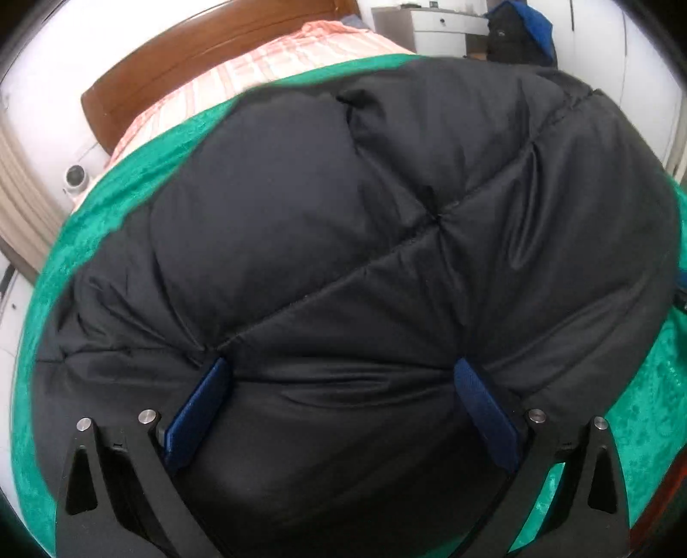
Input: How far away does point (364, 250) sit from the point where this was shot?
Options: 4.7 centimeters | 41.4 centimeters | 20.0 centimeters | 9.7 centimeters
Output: 9.7 centimeters
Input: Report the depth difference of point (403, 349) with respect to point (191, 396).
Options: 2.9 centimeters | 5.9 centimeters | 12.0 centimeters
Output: 2.9 centimeters
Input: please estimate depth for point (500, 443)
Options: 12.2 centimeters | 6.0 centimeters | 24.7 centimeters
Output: 6.0 centimeters
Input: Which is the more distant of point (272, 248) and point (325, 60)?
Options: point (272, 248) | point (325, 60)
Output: point (325, 60)
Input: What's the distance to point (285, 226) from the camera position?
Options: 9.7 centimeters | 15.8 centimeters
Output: 9.7 centimeters
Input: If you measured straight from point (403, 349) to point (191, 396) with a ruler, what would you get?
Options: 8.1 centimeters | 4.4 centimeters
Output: 8.1 centimeters
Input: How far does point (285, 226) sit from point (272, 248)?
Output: 1.0 centimeters
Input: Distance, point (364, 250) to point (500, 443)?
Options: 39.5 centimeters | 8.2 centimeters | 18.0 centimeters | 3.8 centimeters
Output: 8.2 centimeters
